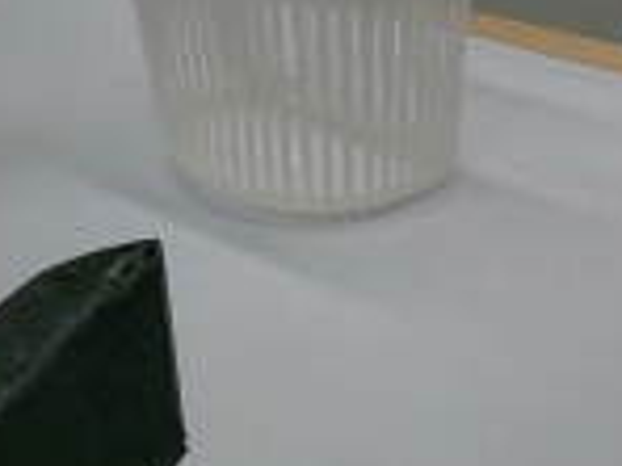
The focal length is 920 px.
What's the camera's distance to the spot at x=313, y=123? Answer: It's roughly 32.1 cm from the lens.
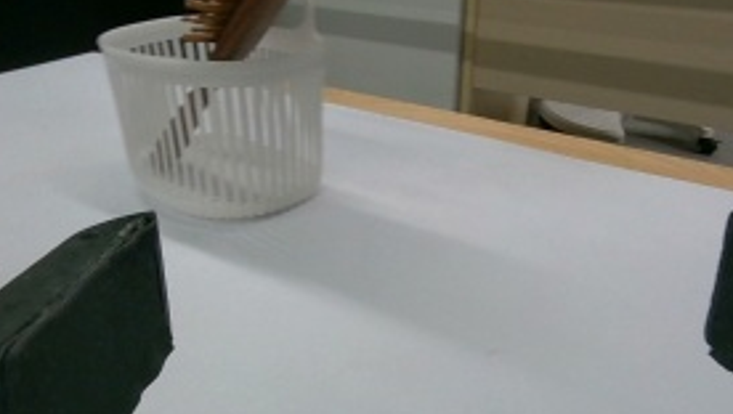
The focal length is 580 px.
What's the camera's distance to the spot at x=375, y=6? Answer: It's roughly 155.3 cm from the lens.
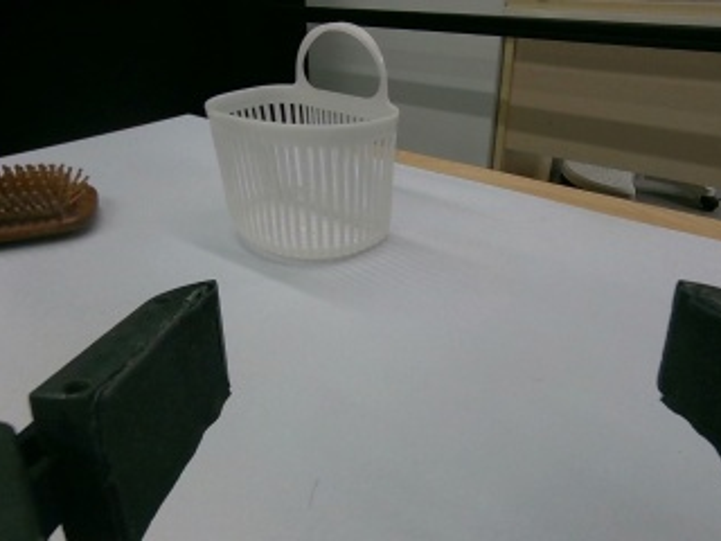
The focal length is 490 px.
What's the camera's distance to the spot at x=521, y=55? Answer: It's roughly 133.7 cm from the lens.
